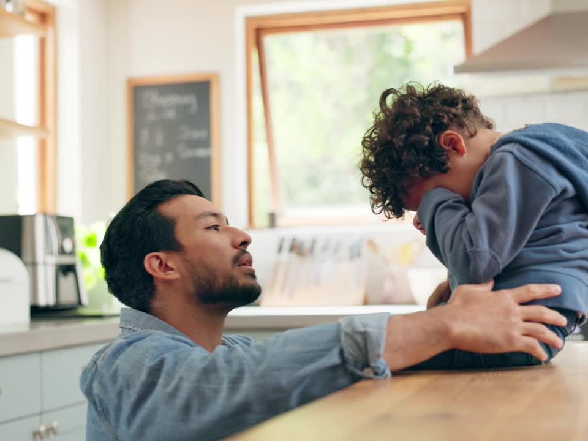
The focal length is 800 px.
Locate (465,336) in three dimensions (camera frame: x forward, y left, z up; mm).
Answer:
(875, -189, -128)

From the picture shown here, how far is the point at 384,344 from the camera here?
2.81ft

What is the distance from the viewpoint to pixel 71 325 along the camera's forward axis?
8.14 feet

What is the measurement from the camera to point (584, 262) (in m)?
1.02

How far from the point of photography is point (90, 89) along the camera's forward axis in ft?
14.1

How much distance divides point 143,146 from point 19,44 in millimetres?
804

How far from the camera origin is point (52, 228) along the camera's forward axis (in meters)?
3.14

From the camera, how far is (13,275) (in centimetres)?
275

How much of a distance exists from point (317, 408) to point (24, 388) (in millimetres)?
1773

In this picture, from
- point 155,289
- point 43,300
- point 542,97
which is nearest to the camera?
point 155,289

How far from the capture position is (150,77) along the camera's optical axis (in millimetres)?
4365

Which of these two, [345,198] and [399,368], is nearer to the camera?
[399,368]

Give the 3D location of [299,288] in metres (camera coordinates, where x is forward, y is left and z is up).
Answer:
(3.74, -0.02, -0.32)

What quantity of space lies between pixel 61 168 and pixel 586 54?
2.68 m

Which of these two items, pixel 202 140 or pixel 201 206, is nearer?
pixel 201 206

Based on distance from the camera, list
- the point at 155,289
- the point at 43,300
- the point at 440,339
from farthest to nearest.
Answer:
the point at 43,300, the point at 155,289, the point at 440,339

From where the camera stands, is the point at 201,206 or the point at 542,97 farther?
the point at 542,97

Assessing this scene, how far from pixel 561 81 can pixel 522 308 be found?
2703mm

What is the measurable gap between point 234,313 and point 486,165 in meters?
2.20

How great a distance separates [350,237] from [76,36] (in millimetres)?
1784

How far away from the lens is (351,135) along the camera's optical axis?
432 cm

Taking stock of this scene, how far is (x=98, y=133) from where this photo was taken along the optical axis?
14.3ft

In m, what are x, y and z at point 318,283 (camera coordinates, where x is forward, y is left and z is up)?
(3.74, -0.11, -0.29)
